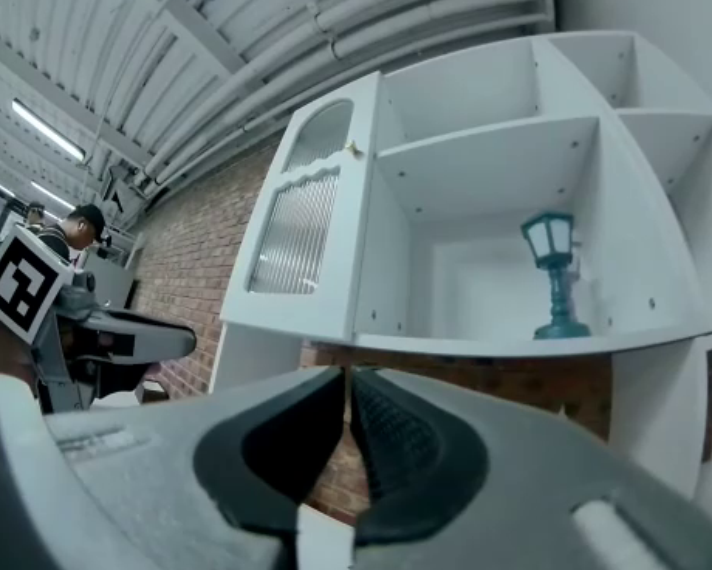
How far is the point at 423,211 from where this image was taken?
20.59 inches

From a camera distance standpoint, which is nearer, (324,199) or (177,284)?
(324,199)

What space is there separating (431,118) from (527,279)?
0.503 m

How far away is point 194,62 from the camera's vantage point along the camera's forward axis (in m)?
1.045

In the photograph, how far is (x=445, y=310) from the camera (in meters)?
0.493

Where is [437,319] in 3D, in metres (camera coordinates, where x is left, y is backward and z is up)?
(-0.174, -0.496, -0.077)

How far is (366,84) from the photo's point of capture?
0.456 metres

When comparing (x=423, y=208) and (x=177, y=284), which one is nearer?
(x=423, y=208)

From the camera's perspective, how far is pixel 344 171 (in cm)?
38.3

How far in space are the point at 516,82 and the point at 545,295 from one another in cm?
52.6

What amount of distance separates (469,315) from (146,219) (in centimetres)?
390.9

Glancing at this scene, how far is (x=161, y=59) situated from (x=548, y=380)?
2779 millimetres

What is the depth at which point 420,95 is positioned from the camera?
0.492m

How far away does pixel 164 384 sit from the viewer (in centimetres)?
102.7

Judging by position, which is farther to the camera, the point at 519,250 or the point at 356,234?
the point at 519,250

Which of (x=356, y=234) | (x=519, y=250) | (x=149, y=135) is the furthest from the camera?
(x=149, y=135)

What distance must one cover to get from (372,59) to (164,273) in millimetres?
1962

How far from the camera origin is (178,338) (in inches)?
7.01

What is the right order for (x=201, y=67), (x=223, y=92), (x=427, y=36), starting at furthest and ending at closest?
(x=201, y=67)
(x=223, y=92)
(x=427, y=36)

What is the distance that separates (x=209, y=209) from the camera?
1.408 m

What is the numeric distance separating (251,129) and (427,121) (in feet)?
4.427

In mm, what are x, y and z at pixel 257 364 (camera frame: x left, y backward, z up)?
(218, -499, -184)

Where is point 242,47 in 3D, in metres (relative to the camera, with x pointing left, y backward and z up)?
(0.779, -0.991, 1.591)
